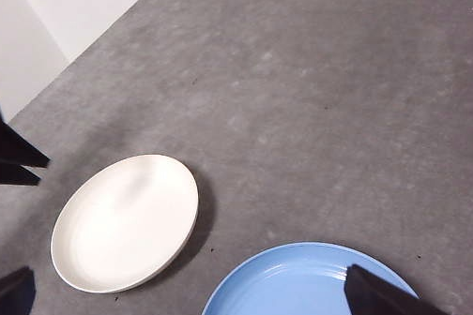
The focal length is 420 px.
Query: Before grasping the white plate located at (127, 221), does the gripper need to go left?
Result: yes
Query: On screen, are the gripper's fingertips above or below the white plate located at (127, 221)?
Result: below
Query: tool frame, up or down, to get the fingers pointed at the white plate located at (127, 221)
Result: down
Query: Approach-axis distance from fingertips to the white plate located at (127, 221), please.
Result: 383 mm
